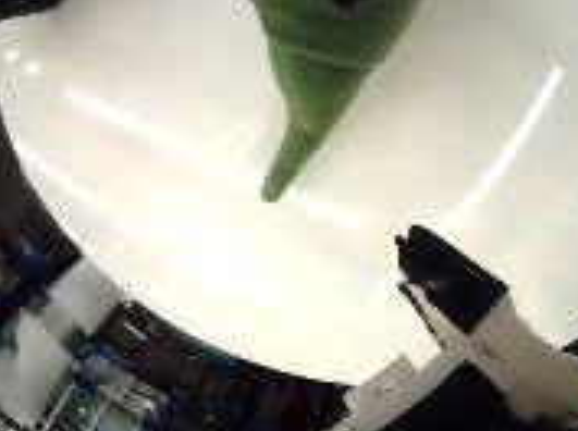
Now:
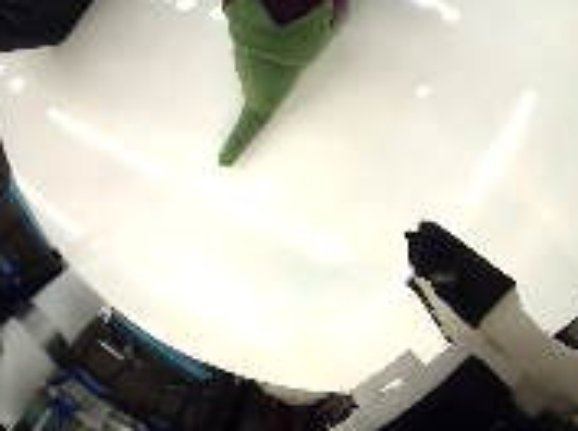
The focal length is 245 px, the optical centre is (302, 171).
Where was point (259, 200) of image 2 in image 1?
[311, 186]
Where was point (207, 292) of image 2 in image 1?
[240, 289]
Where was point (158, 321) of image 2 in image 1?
[183, 315]
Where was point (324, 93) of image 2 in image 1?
[408, 43]
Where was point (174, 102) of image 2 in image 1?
[196, 59]
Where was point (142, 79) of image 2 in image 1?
[152, 33]
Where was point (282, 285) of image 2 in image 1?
[332, 285]
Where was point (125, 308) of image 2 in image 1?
[146, 301]
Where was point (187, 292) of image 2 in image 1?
[216, 288]
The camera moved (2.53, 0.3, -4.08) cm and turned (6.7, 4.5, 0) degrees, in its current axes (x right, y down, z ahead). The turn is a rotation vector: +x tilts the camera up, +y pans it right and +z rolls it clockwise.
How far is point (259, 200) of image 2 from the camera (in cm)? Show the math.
Match in image 1: (311, 186)
Lens distortion: small
Corrected for the turn = (311, 186) rotated by (-6.7, -4.5, 0) degrees = (292, 215)
Shift in x = 292 − 259 = 33 px
Pixels from centre = 292 − 302 = -10 px
Depth = (focal length × move right − pixels from centre × move ahead) / shift = (245 × 2.53 − (-10) × (-4.08)) / 33 = (619.85 − 40.8) / 33 = 579.05 / 33 = 17.5 cm
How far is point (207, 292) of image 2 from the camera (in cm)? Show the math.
Match in image 1: (240, 289)
Lens distortion: too large to triangulate
Depth ≈ 21.0 cm
